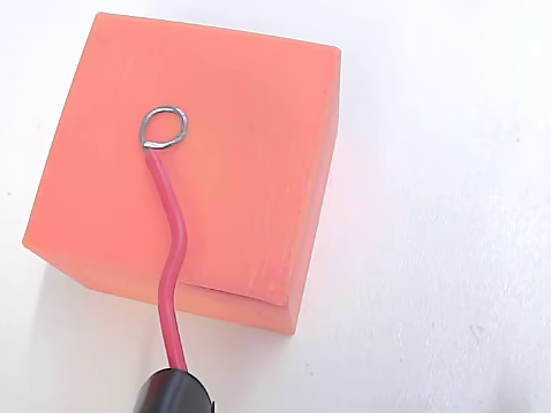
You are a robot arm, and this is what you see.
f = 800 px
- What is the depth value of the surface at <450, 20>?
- The camera is 19.0 centimetres from the surface at <450, 20>.
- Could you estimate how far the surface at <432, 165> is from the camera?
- Estimated at 17.9 centimetres.
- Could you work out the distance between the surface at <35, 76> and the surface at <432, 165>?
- It comes to 10.0 centimetres.
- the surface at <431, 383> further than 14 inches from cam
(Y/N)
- N.
